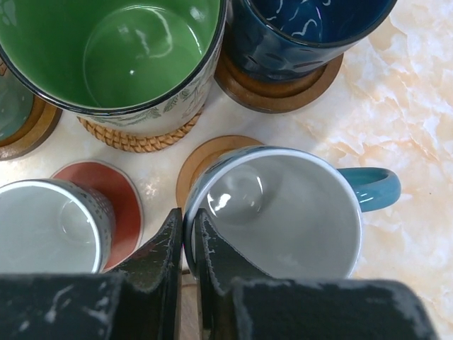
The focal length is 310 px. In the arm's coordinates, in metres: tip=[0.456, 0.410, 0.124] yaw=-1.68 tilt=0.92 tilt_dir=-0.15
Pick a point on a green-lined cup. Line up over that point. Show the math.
Green-lined cup: pixel (118, 49)
Where the gripper would land: (185, 203)
Gap right in the image ≈ -0.053 m
Gap up in the image ≈ 0.117 m
Image right, in the arm's axes = (cos(yaw), sin(yaw)) = (cos(-1.68), sin(-1.68)) = (-0.109, -0.994)
Image up, in the arm's axes = (-sin(yaw), cos(yaw)) = (0.994, -0.109)
Move = gap right × image right + gap up × image up = -0.053 × (-0.109, -0.994) + 0.117 × (0.994, -0.109) = (0.122, 0.040) m
Target = tip + move = (0.456, 0.410) + (0.122, 0.040) = (0.578, 0.450) m
Distance to move = √(0.122² + 0.040²) = 0.128 m
Lined up before the move (within 0.02 m)? 0.128 ≥ 0.02, so no
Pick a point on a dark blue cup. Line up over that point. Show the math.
Dark blue cup: pixel (302, 28)
Where the gripper would land: (185, 203)
Gap right in the image ≈ 0.088 m
Gap up in the image ≈ 0.134 m
Image right, in the arm's axes = (cos(yaw), sin(yaw)) = (cos(-1.68), sin(-1.68)) = (-0.109, -0.994)
Image up, in the arm's axes = (-sin(yaw), cos(yaw)) = (0.994, -0.109)
Move = gap right × image right + gap up × image up = 0.088 × (-0.109, -0.994) + 0.134 × (0.994, -0.109) = (0.124, -0.102) m
Target = tip + move = (0.456, 0.410) + (0.124, -0.102) = (0.580, 0.308) m
Distance to move = √(0.124² + (-0.102)²) = 0.161 m
Lined up before the move (within 0.02 m)? 0.161 ≥ 0.02, so no
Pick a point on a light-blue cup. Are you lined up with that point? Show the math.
Light-blue cup: pixel (281, 212)
Where the gripper would land: (185, 203)
Gap right in the image ≈ 0.057 m
Gap up in the image ≈ -0.003 m
Image right, in the arm's axes = (cos(yaw), sin(yaw)) = (cos(-1.68), sin(-1.68)) = (-0.109, -0.994)
Image up, in the arm's axes = (-sin(yaw), cos(yaw)) = (0.994, -0.109)
Move = gap right × image right + gap up × image up = 0.057 × (-0.109, -0.994) + (-0.003) × (0.994, -0.109) = (-0.009, -0.056) m
Target = tip + move = (0.456, 0.410) + (-0.009, -0.056) = (0.447, 0.354) m
Distance to move = √((-0.009)² + (-0.056)²) = 0.057 m
Lined up (within 0.02 m)? 0.057 ≥ 0.02, so no
